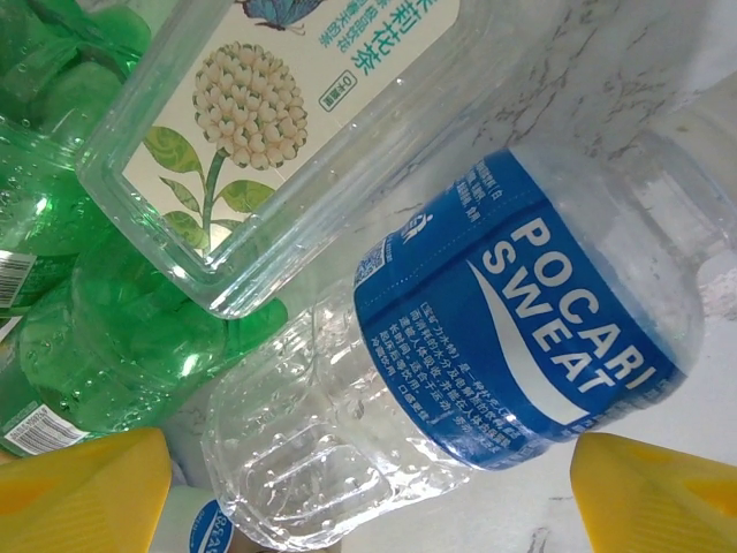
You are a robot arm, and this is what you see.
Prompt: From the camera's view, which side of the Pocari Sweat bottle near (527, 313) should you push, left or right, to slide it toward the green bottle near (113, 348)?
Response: right

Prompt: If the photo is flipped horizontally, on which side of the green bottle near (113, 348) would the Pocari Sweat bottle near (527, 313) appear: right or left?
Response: left

